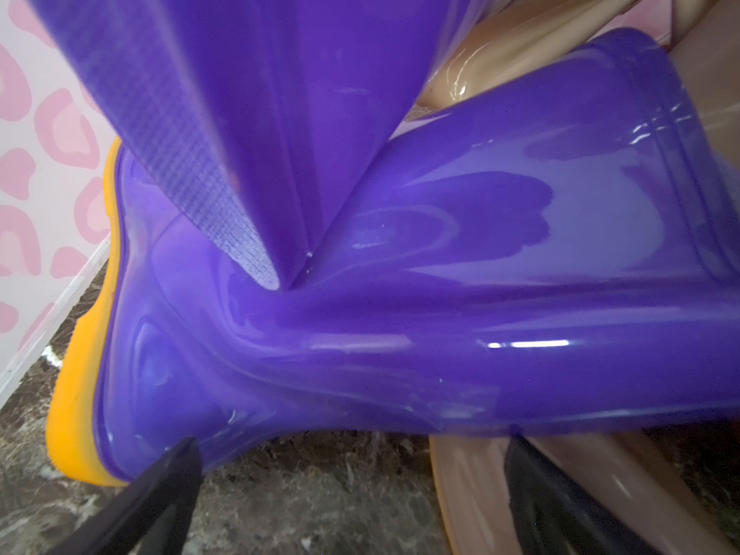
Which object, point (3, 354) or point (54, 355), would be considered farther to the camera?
point (3, 354)

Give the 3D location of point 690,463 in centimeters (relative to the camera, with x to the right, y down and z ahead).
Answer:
(13.8, 7.5, 14.3)

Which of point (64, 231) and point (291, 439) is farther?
point (64, 231)

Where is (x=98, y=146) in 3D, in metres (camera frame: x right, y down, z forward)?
(-0.292, -0.132, 0.314)

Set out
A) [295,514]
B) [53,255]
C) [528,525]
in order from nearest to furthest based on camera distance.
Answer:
1. [528,525]
2. [295,514]
3. [53,255]

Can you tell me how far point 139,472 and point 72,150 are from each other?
33.4 centimetres

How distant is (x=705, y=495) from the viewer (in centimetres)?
13.7

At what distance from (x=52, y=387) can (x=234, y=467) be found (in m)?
0.134

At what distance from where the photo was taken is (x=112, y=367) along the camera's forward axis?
0.387 feet

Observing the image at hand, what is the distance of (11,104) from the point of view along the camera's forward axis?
239 mm

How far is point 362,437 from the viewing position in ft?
0.513

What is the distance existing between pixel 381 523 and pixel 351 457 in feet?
0.090

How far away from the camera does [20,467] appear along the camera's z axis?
0.500 ft

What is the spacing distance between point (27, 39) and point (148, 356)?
13.09 inches

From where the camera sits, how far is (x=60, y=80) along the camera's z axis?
27.5 cm

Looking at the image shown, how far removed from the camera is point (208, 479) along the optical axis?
147 millimetres

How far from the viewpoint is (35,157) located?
0.258 meters

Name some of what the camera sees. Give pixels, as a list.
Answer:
- purple boot (397,312)
